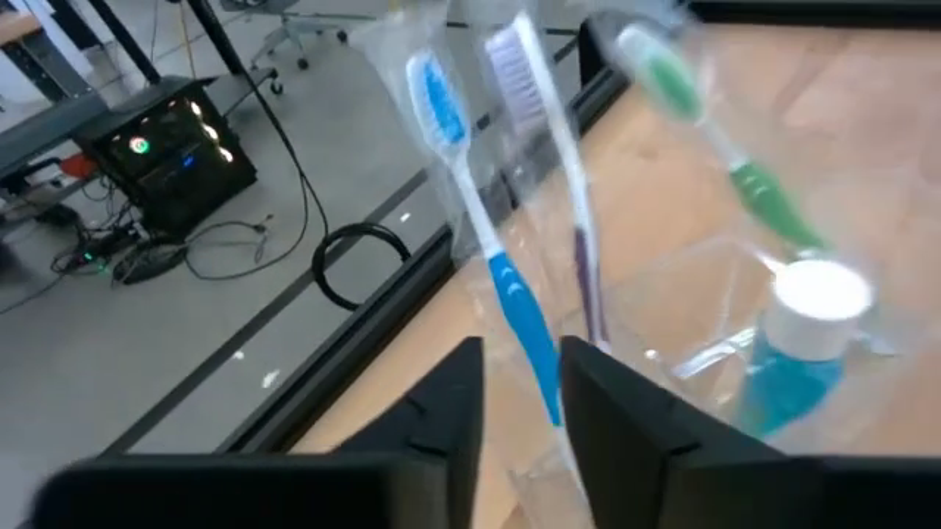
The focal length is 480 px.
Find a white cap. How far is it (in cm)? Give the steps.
Pixel: (821, 293)
Edge pixels: (801, 359), (833, 261)
Size in pixels = √((833 − 801)² + (359 − 261)²) = 103 px
Actual size ≈ 2.8 cm
Depth = focal length × actual size ÷ size in pixels = 480 × 2.8 ÷ 103 = 13.0 cm
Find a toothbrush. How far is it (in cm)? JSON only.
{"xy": [756, 190], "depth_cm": 27.7}
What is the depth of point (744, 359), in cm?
21.7
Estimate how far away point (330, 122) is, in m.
2.428
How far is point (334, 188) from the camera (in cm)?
198.7
